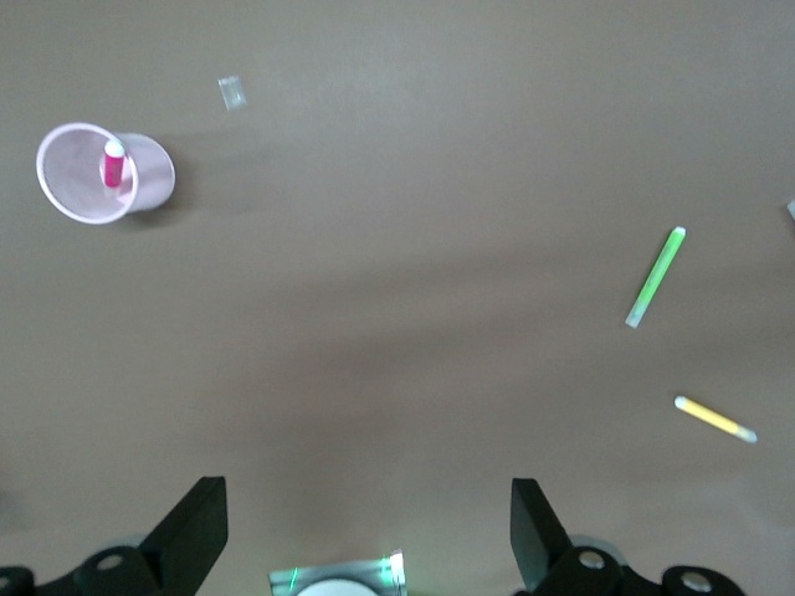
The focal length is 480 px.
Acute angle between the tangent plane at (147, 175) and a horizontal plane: 89°
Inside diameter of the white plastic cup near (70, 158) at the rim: 0.084 m
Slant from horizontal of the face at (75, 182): 88°
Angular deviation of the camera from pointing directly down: 16°
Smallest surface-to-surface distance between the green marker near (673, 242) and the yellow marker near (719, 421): 0.124 m
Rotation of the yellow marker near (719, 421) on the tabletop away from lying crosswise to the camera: 28°
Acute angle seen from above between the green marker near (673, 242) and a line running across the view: 71°
